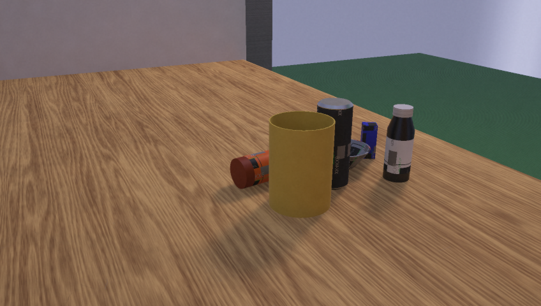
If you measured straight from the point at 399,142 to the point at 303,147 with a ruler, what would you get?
19.7 cm
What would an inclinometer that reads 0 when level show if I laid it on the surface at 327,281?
0°
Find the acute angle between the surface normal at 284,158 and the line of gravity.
90°
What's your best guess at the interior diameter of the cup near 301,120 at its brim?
8.7 cm
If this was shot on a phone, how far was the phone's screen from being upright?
21°
